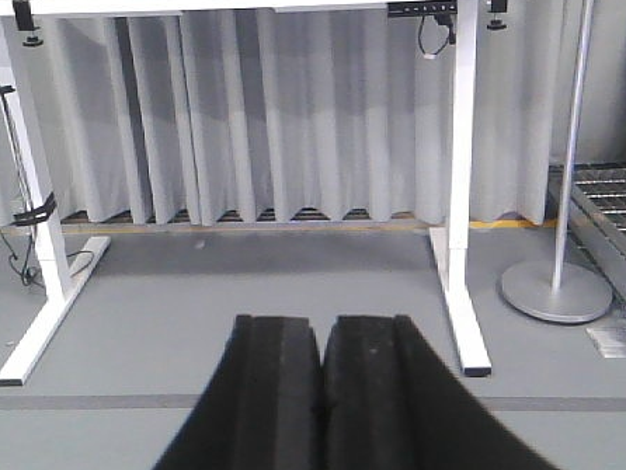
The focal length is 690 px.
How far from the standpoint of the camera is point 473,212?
7.316 ft

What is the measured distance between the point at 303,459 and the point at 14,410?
5.372 ft

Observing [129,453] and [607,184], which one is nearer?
[129,453]

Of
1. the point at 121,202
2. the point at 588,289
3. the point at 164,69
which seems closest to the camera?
the point at 588,289

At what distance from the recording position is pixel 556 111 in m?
2.141

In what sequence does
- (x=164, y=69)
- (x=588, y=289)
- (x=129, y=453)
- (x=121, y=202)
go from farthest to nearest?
(x=121, y=202), (x=164, y=69), (x=588, y=289), (x=129, y=453)

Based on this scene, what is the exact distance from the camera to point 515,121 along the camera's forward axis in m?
2.070

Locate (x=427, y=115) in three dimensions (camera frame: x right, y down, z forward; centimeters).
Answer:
(34.2, -35.7, 205.6)

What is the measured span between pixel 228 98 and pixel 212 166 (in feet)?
0.757

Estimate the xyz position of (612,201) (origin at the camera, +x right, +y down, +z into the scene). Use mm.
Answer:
(820, -93, 1901)

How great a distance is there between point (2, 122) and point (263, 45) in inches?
33.64

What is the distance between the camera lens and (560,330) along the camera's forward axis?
5.603ft

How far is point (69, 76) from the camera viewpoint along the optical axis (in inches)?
80.74

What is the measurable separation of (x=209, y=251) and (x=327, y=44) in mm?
718

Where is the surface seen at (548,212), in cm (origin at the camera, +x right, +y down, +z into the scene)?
(75.0, -7.2, 221.8)

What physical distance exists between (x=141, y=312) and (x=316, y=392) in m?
1.840

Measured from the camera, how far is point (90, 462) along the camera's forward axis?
140.4cm

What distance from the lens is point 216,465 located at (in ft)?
0.275

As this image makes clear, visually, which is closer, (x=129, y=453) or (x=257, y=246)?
(x=129, y=453)

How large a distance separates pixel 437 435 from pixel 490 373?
156.8 cm

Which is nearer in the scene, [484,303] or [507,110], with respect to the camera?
[484,303]

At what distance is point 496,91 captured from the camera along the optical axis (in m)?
2.010

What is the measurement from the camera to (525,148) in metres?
2.086
